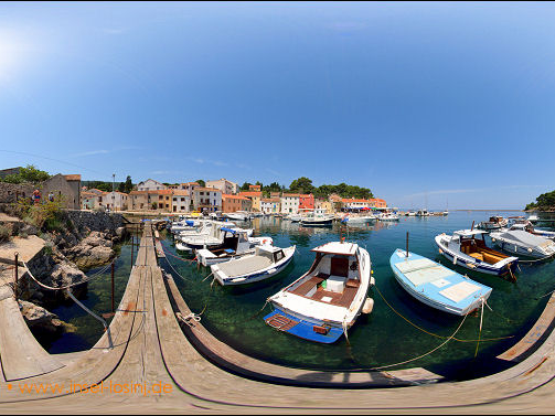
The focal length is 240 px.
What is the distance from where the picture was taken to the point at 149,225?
28.9 m

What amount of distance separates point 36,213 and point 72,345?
11362 millimetres

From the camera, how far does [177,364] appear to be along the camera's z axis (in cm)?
403

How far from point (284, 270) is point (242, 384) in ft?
36.5

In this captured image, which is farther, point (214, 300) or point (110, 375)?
point (214, 300)

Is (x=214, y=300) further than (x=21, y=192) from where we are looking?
No

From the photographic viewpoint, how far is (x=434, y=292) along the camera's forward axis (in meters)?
10.00

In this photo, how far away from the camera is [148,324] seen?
209 inches

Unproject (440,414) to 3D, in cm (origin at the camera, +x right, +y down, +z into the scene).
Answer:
(177, 234, 303)

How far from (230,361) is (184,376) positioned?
146cm

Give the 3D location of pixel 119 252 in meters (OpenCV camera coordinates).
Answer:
(-13.00, 3.61, 17.64)

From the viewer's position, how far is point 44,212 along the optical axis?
12.5 m

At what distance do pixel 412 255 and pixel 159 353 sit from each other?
49.0 feet

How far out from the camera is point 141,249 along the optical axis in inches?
622

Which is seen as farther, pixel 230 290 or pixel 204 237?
pixel 204 237

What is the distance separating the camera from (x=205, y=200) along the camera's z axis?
53.3 m

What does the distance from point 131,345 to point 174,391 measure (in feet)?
5.99

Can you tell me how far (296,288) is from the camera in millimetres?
9246

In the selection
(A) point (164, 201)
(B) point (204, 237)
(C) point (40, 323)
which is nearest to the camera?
(C) point (40, 323)

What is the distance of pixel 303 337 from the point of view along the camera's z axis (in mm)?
6825

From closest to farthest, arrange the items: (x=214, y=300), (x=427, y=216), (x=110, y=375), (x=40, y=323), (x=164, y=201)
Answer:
(x=110, y=375), (x=40, y=323), (x=214, y=300), (x=164, y=201), (x=427, y=216)

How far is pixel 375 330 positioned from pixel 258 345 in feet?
12.7

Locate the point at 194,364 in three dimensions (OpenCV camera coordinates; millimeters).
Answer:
(-1576, 2856, 4172)
